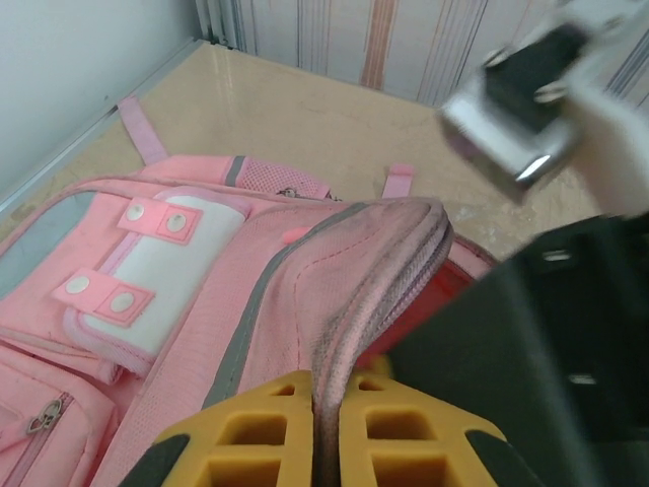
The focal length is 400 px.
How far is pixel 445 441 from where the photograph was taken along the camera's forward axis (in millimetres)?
61

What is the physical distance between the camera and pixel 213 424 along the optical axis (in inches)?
2.66

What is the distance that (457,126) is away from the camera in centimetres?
11.2

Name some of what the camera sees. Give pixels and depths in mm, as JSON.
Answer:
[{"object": "backpack", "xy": [194, 274], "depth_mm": 246}]

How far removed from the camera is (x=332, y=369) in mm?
76

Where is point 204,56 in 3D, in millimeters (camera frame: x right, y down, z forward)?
(-166, -265, 561)

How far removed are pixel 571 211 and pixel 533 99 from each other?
37.8 cm

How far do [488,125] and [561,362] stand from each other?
66 mm

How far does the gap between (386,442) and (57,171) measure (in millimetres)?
476

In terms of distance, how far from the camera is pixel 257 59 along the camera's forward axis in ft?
1.843

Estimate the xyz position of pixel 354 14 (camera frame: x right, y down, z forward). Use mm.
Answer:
(45, -305, 527)

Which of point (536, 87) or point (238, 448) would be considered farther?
point (536, 87)

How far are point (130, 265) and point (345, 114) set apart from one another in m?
0.340

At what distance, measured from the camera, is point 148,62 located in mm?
580

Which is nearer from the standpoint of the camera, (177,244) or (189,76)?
(177,244)

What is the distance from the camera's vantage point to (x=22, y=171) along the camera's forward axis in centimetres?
44.5

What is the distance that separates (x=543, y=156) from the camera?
107 mm

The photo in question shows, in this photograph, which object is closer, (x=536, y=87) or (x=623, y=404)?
(x=623, y=404)
